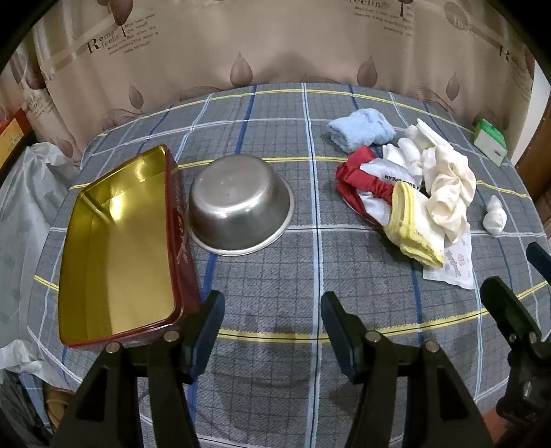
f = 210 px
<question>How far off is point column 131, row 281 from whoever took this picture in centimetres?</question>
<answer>20.1 cm</answer>
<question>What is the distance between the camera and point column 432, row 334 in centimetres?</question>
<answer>14.5 cm</answer>
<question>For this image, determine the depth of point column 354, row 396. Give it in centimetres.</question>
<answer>13.1 cm</answer>
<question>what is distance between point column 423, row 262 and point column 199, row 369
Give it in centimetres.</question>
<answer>20.1 cm</answer>
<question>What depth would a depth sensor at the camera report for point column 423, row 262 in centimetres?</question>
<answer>16.4 cm</answer>
